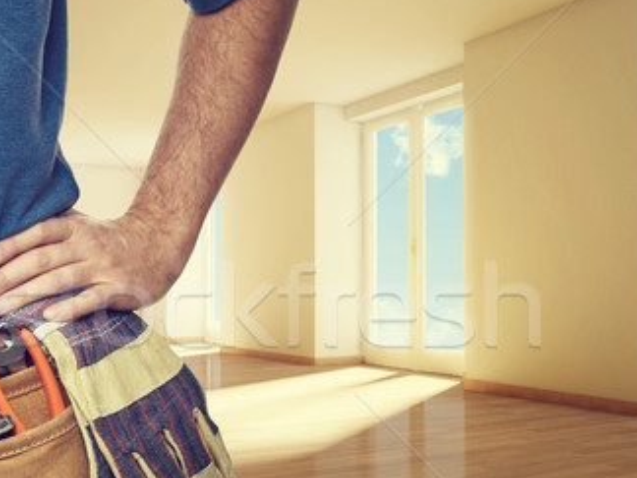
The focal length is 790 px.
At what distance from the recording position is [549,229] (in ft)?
18.6

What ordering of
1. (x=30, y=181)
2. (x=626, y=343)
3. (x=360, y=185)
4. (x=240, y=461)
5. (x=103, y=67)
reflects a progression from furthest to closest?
1. (x=360, y=185)
2. (x=103, y=67)
3. (x=626, y=343)
4. (x=240, y=461)
5. (x=30, y=181)

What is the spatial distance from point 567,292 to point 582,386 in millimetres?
648

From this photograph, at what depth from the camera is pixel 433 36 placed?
6.30 meters

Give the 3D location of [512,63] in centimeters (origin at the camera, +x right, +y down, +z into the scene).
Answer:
(140, -127, 600)

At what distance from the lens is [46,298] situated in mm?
550

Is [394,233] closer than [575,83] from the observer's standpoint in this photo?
No

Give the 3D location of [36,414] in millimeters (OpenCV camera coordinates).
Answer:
(-191, 118, 515)

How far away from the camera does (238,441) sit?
3.97 meters

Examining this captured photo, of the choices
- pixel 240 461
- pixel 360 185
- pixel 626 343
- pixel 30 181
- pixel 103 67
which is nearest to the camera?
pixel 30 181

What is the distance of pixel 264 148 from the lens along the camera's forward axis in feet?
29.6

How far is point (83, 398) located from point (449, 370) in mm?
6847

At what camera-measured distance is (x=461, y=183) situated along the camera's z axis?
23.5 feet

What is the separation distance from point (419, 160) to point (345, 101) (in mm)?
1169

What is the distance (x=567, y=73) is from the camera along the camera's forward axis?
5577mm

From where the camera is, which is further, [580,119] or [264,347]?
[264,347]

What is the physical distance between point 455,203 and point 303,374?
6.76ft

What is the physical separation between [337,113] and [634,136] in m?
3.78

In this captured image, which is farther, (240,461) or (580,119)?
(580,119)

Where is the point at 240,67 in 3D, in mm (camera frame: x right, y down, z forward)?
(-66, -143, 678)

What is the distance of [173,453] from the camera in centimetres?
56

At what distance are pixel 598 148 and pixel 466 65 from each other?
1.48 metres

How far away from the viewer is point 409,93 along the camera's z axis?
7555 mm
